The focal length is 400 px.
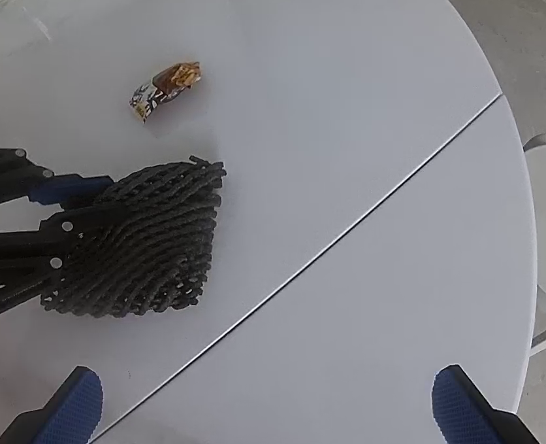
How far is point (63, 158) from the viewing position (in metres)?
0.317

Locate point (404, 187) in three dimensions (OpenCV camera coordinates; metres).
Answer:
(0.082, -0.022, 0.242)

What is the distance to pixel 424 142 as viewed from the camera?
0.826 feet

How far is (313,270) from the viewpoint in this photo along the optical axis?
235 mm

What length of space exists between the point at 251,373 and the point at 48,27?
0.497 meters

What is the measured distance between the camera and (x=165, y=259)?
0.766 ft

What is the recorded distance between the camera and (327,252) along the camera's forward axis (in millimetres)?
237

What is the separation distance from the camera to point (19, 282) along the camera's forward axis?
176 mm

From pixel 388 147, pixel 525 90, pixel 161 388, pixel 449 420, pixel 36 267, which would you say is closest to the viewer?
pixel 449 420

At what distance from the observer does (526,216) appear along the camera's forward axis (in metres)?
0.219

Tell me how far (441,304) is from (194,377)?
15.0 centimetres

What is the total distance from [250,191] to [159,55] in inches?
6.99

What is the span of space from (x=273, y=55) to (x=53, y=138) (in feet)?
0.699

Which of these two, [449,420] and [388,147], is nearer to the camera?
[449,420]

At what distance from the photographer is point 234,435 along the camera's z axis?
0.676 ft

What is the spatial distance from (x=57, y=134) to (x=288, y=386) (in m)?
0.299

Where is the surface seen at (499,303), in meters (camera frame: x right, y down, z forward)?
(0.131, 0.044, 0.204)

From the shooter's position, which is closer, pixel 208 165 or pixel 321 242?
pixel 321 242

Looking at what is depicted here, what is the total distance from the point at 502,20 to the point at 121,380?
1.638 metres

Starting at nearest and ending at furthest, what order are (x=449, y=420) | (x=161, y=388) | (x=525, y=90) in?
(x=449, y=420) < (x=161, y=388) < (x=525, y=90)

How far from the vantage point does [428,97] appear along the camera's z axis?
0.265 meters

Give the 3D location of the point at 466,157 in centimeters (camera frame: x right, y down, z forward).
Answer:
(12.7, -4.4, 24.2)
